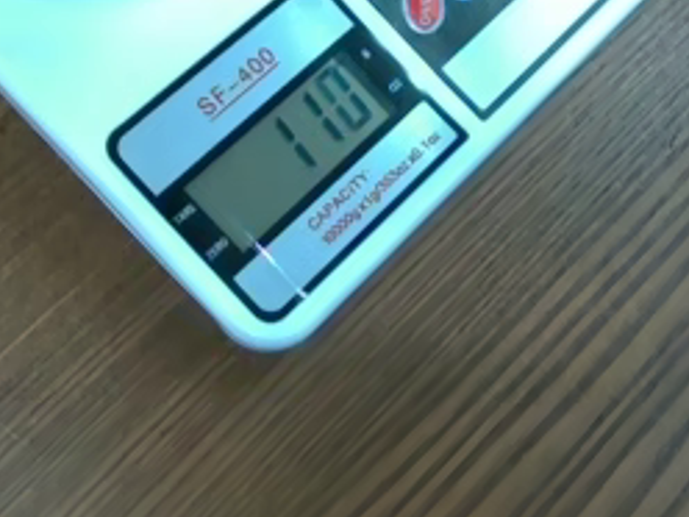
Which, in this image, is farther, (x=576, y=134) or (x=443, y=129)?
(x=576, y=134)

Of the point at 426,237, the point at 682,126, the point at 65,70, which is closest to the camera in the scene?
the point at 65,70

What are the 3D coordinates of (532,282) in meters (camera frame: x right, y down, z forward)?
(0.047, 0.006, 0.231)

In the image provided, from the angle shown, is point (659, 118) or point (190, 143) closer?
point (190, 143)

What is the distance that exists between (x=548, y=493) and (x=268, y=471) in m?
0.067

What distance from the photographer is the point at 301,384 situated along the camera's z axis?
8.46 inches

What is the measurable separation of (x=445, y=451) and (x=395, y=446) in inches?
0.48

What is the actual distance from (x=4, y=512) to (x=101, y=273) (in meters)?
0.056

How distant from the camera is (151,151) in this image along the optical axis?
19.8 cm

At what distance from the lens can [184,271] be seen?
0.646 feet

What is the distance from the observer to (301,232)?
20.4 centimetres

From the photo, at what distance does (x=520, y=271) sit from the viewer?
231 mm

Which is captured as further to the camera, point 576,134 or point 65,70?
point 576,134

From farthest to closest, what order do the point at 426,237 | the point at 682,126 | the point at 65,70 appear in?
the point at 682,126, the point at 426,237, the point at 65,70

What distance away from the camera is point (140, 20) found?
0.203 m

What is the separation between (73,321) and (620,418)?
13.4 centimetres

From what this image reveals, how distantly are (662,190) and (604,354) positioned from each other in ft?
0.159

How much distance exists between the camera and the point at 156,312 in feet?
0.698

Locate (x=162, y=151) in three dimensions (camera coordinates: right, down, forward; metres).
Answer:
(-0.041, -0.024, 0.199)

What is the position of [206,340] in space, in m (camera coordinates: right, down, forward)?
(-0.033, 0.019, 0.213)

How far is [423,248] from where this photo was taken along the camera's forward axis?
228 millimetres

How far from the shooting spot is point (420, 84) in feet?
0.715

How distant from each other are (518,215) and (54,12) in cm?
12.4
